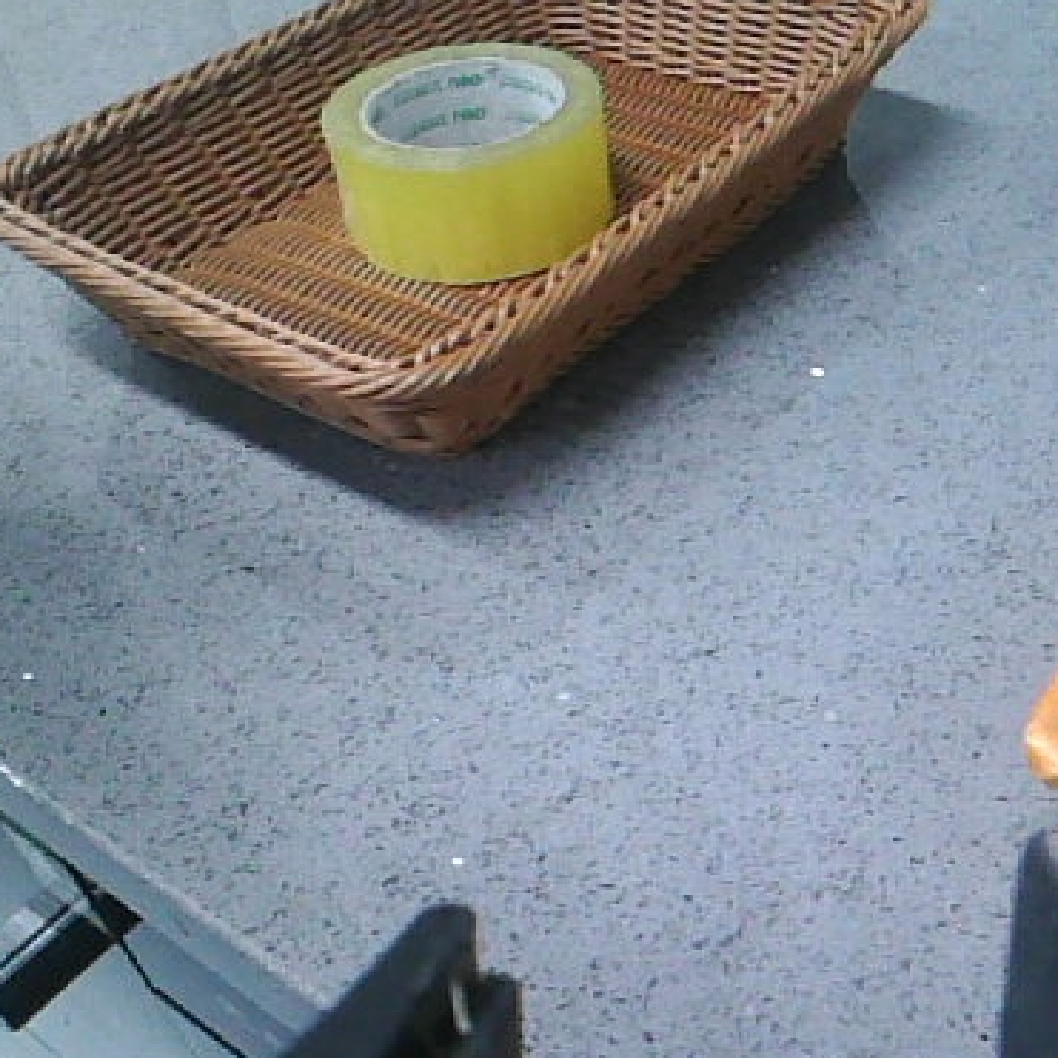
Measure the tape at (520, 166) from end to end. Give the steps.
Real size ≈ 10.5 cm
Edge pixels: (337, 178), (606, 148)
Size in the image = √((606 − 337)² + (178 − 148)²) = 271 px
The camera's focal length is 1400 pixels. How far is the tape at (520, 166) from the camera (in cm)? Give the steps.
Distance = focal length × real size / size in the image = 1400 × 10.5 / 271 = 54.2 cm
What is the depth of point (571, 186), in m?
0.55
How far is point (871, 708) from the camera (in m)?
0.41
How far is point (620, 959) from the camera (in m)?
0.36
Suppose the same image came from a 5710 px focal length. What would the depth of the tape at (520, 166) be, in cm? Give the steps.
Distance = focal length × real size / size in the image = 5710 × 10.5 / 271 = 221.2 cm
